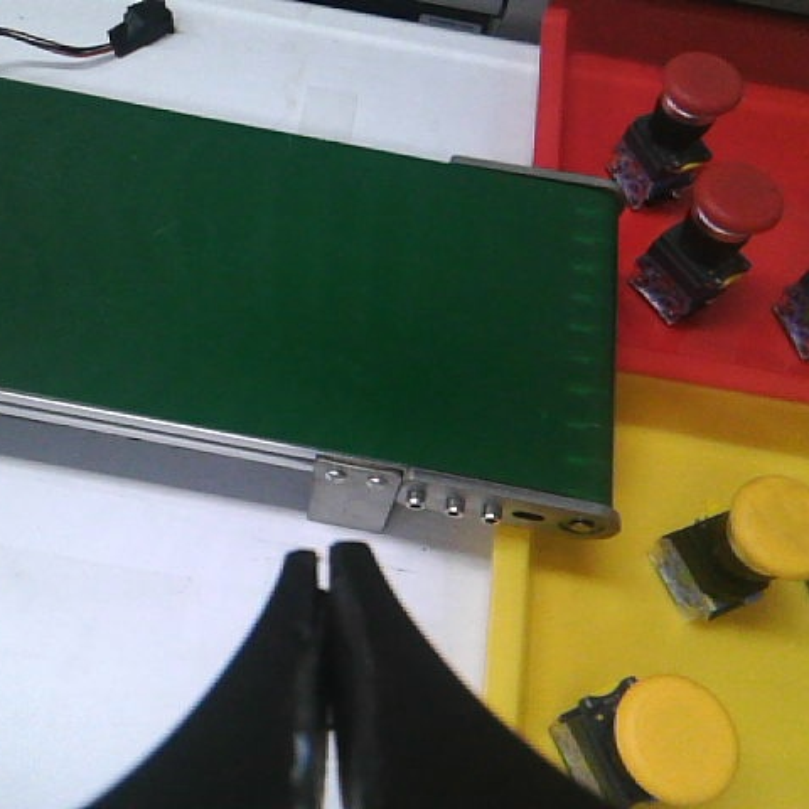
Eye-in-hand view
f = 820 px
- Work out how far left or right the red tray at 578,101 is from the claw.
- 15.2cm to the right
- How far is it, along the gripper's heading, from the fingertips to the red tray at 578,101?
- 41.6cm
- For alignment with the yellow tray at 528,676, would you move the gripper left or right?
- Right
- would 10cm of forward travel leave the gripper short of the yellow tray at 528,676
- Yes
